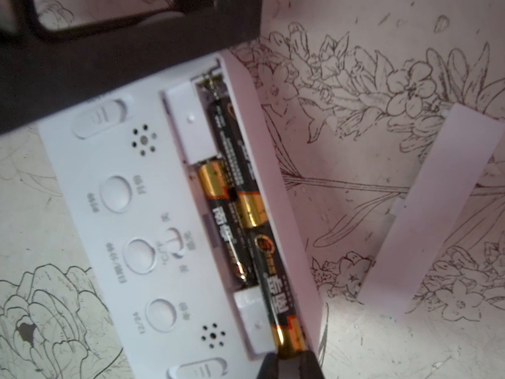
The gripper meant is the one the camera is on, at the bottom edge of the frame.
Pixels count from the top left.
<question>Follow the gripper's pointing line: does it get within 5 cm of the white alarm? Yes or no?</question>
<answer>no</answer>
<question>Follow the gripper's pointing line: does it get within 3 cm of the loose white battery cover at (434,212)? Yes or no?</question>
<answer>no</answer>
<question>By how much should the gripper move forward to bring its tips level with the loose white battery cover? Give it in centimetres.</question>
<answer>5.0 cm</answer>
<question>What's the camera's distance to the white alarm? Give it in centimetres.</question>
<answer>10.1 cm</answer>
